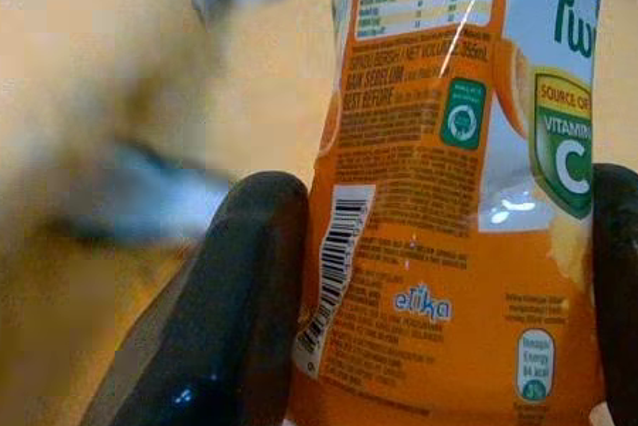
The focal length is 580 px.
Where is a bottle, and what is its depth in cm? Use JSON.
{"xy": [448, 367], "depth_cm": 7.2}
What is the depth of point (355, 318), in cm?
7.7
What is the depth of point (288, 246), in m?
0.080
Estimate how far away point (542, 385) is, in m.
0.073
